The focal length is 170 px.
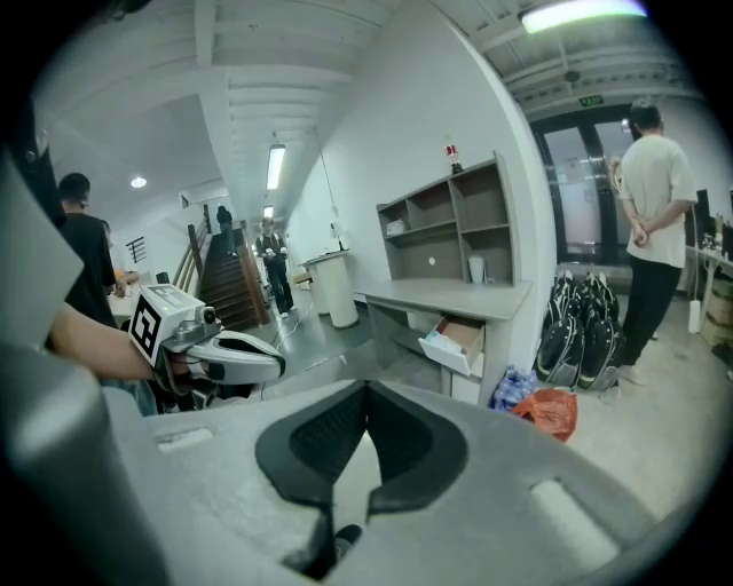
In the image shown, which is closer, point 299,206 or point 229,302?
point 229,302

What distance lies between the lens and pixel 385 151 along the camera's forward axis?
113.3cm

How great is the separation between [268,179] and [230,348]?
3.207m

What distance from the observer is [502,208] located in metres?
0.676

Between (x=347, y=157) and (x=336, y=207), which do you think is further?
(x=336, y=207)

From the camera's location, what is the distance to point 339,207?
1981 mm

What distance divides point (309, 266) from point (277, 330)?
3.326 ft

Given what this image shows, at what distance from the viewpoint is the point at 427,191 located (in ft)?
2.995

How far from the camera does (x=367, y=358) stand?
143.2 centimetres

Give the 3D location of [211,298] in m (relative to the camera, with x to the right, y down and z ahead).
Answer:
(-3.060, 0.096, 2.675)

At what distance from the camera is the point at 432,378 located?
3.956 feet

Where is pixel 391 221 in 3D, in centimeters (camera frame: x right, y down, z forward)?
(17.5, -57.4, 131.7)

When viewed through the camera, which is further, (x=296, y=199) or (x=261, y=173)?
(x=296, y=199)

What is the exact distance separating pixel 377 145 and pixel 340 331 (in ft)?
5.811

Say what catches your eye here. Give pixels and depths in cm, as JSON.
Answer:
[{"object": "drawer", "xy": [458, 340], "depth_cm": 64.4}]

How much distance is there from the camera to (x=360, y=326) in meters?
1.779

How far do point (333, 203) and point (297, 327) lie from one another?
5.536 ft

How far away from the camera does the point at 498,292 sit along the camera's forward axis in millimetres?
650
